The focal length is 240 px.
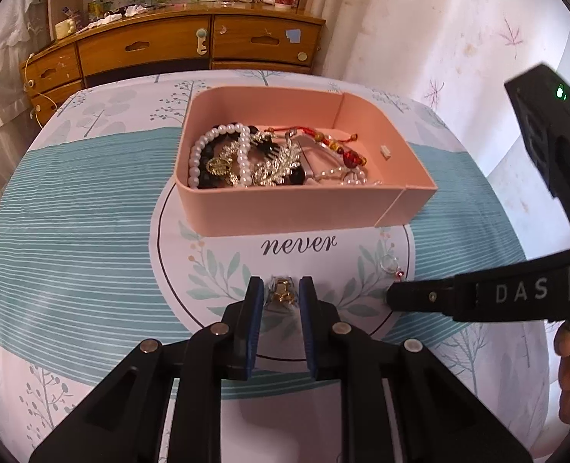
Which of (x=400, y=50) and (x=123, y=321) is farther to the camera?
(x=400, y=50)

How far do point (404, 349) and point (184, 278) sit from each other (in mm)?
124

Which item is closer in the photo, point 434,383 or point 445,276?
point 434,383

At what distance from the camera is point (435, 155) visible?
27.3 centimetres

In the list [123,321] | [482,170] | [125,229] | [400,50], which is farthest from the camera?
[400,50]

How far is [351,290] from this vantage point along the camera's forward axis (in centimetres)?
15.0

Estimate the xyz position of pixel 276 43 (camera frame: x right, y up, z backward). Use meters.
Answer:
(-0.025, 0.589, -0.572)

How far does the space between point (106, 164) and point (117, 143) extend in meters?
0.030

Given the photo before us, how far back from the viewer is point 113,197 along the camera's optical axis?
15.3cm

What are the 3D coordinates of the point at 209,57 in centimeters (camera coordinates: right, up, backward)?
(-24.1, 55.3, -57.5)

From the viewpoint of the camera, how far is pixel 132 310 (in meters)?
0.117

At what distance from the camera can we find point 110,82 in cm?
53.6

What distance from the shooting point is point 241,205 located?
130 mm

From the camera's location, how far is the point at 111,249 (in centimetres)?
13.2

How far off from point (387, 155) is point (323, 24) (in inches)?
26.05

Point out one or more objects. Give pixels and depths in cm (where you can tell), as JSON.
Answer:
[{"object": "red cord bracelet", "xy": [351, 159]}, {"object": "pink tray", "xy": [288, 212], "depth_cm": 14.4}, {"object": "gold leaf brooch", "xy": [277, 166], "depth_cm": 15.7}, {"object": "teal-striped cloth", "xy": [77, 227]}, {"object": "wooden dresser", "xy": [173, 47], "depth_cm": 50.9}]

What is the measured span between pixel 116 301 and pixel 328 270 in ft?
0.463

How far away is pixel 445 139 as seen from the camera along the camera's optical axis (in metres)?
0.313
